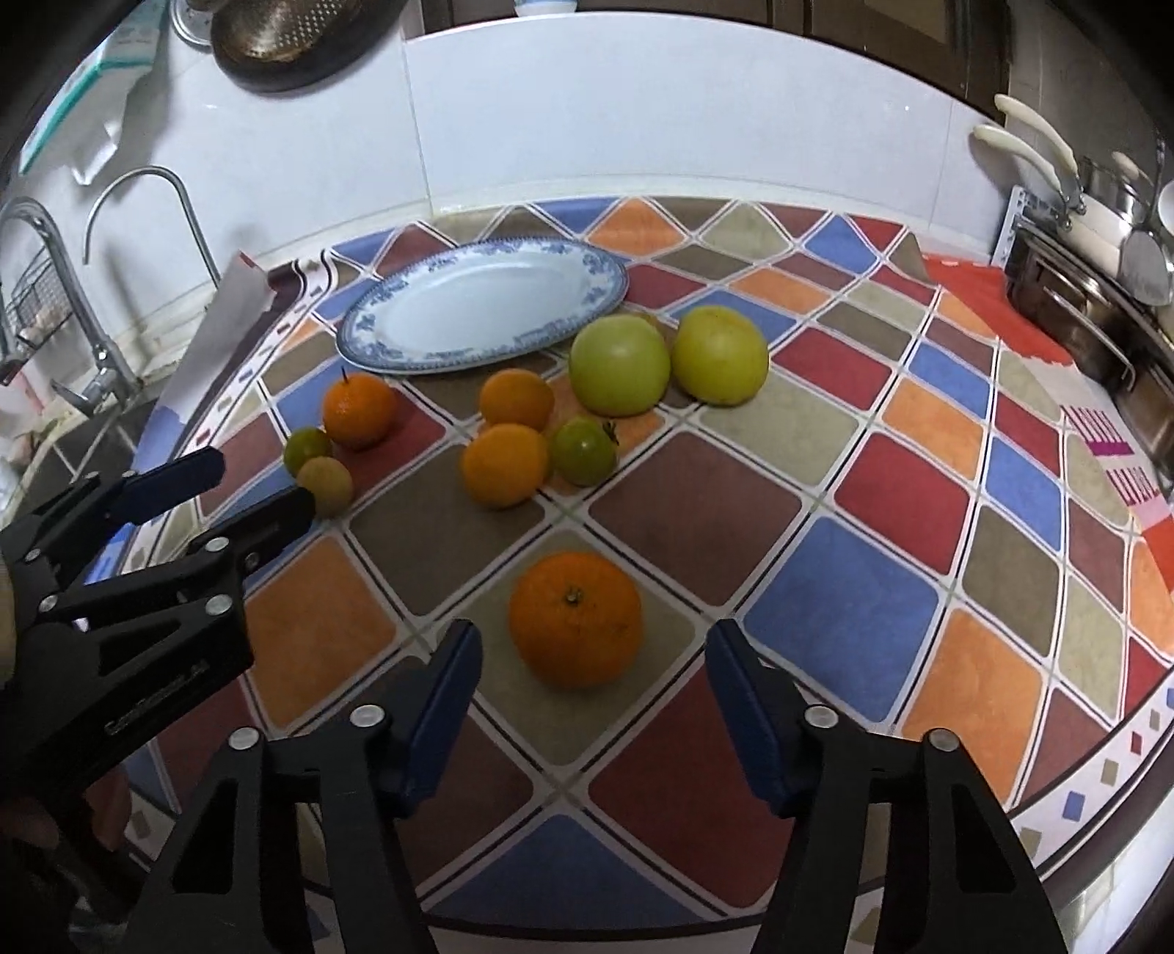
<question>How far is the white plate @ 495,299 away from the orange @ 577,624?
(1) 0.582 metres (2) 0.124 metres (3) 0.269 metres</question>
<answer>(3) 0.269 metres</answer>
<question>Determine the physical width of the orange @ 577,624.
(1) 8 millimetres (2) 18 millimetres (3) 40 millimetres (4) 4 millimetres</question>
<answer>(3) 40 millimetres</answer>
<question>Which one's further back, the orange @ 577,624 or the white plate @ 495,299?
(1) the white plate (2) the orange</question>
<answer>(1) the white plate</answer>
